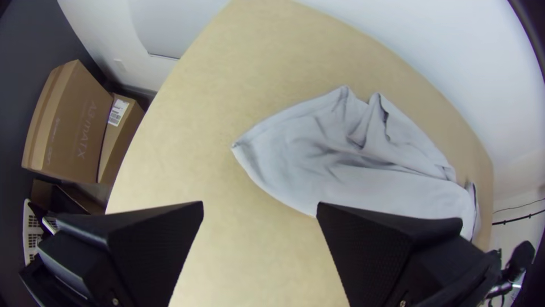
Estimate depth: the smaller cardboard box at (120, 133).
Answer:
around 85.8 centimeters
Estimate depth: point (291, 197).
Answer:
around 21.9 centimeters
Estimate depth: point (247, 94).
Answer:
around 25.3 centimeters
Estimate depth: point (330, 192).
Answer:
around 22.7 centimeters
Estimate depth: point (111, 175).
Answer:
around 86.0 centimeters
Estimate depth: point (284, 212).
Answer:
around 22.1 centimeters
